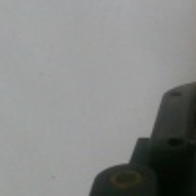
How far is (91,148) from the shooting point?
0.135m

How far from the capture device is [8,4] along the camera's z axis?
0.151 meters

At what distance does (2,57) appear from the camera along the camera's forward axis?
15.3 cm

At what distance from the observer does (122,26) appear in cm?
12.7

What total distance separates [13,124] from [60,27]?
39 millimetres

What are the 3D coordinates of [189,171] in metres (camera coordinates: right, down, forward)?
(0.017, 0.014, 0.073)

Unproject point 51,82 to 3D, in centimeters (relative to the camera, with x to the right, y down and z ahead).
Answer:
(-1.5, -0.5, 14.2)

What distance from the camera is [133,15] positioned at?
125 mm

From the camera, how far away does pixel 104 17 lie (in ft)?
0.428

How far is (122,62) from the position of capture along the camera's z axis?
12.8 centimetres

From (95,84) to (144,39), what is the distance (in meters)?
0.023

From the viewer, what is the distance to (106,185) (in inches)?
2.80

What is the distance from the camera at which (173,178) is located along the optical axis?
0.243 feet

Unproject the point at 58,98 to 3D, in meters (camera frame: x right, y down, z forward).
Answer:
(-0.012, 0.000, 0.141)

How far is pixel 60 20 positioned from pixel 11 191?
0.064m
